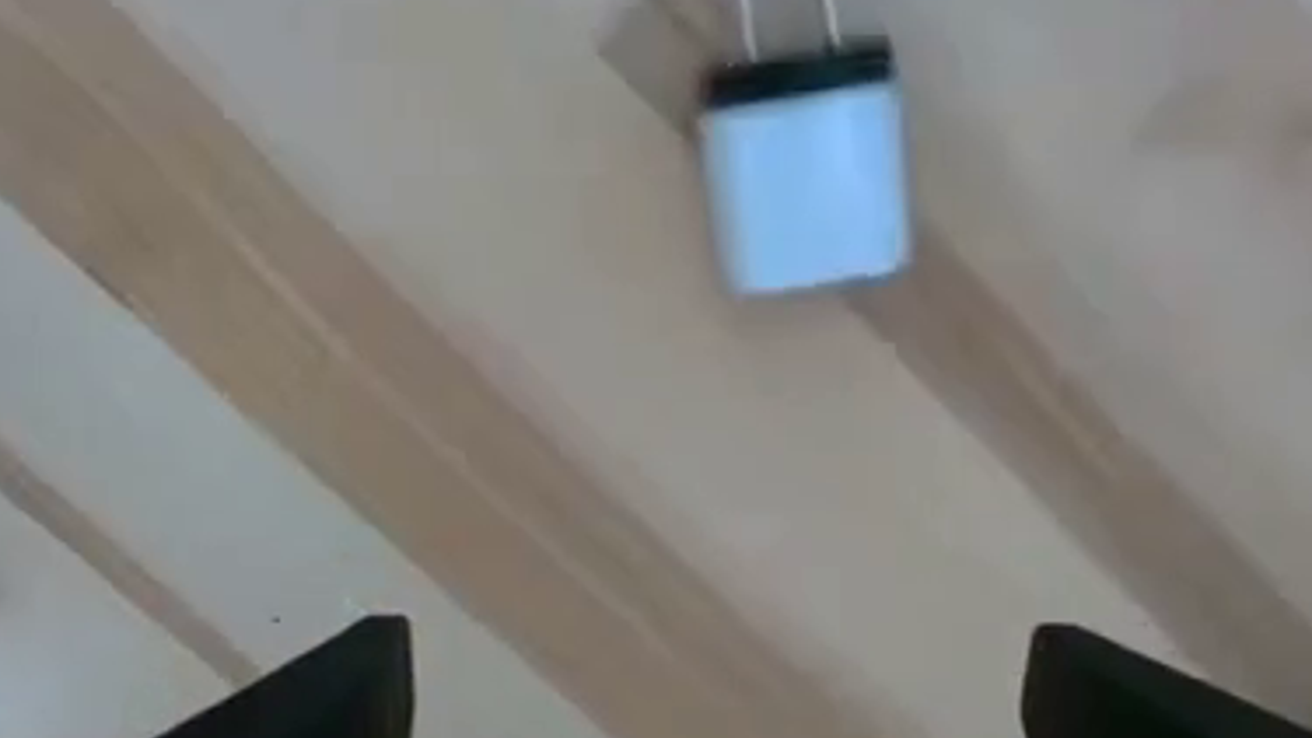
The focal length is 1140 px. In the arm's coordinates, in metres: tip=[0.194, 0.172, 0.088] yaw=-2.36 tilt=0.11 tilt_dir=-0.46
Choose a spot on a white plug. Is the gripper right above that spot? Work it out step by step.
White plug: at (802, 155)
Spot straight below the gripper: (695, 436)
Offset right in the picture ≈ 0.014 m
Offset up in the picture ≈ 0.050 m
Picture right, in the arm's axes = (cos(yaw), sin(yaw)) = (cos(-2.36), sin(-2.36)) = (-0.710, -0.704)
Picture up, in the arm's axes = (-sin(yaw), cos(yaw)) = (0.704, -0.710)
Move = offset right * picture right + offset up * picture up = 0.014 * (-0.710, -0.704) + 0.050 * (0.704, -0.710) = (0.025, -0.045) m
Goal = tip + move = (0.194, 0.172) + (0.025, -0.045) = (0.219, 0.127) m
Distance to move = sqrt(0.025^2 + (-0.045)^2) = 0.051 m
Lined up (within 0.02 m)? 0.051 >= 0.02, so no
